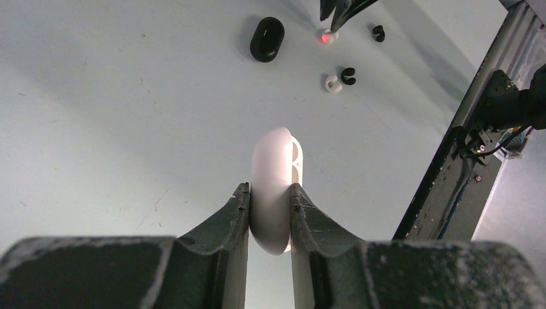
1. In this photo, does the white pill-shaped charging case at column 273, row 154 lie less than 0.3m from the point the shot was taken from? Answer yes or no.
yes
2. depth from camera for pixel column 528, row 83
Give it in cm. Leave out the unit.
58.6
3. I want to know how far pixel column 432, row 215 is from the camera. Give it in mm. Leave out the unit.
457
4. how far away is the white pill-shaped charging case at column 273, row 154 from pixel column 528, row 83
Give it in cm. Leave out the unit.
72.0
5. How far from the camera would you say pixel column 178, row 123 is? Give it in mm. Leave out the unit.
344
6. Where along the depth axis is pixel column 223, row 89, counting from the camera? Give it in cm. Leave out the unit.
36.8
